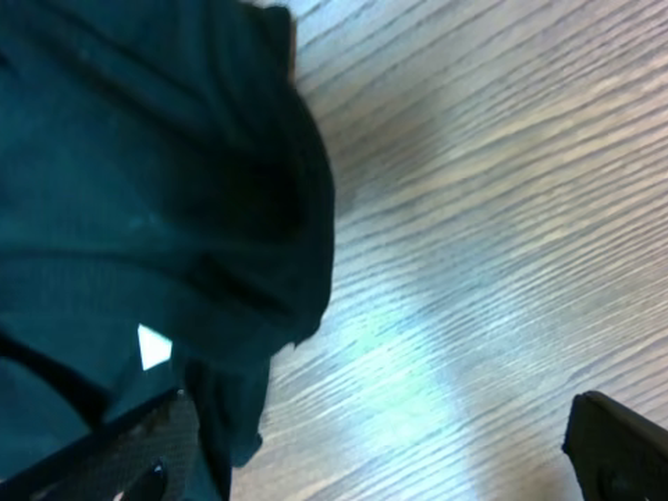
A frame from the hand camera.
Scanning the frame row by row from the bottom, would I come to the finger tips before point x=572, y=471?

no

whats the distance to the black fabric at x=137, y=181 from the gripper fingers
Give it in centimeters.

approximately 17.8 cm

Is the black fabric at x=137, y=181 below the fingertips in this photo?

no

